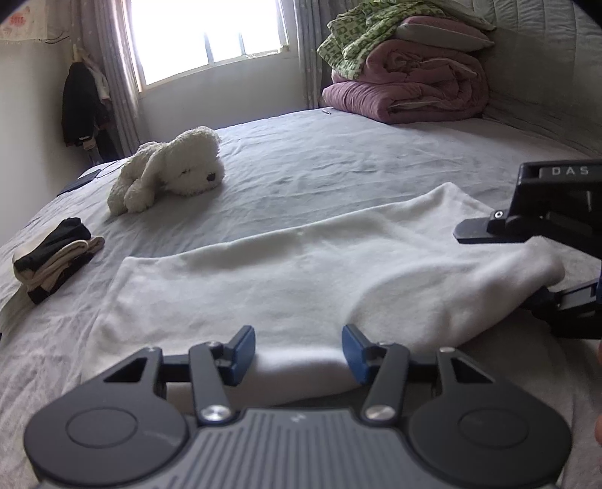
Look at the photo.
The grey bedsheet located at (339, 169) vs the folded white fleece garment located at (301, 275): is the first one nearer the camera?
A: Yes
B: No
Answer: B
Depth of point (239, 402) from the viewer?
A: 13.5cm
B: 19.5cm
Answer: A
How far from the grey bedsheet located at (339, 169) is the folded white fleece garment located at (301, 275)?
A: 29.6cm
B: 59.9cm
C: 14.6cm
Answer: A
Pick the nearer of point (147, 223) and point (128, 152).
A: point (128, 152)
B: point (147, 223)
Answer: B
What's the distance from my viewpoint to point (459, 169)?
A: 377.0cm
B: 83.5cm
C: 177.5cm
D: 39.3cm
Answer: D
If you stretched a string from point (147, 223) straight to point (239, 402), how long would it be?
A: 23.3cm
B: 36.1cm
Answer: B
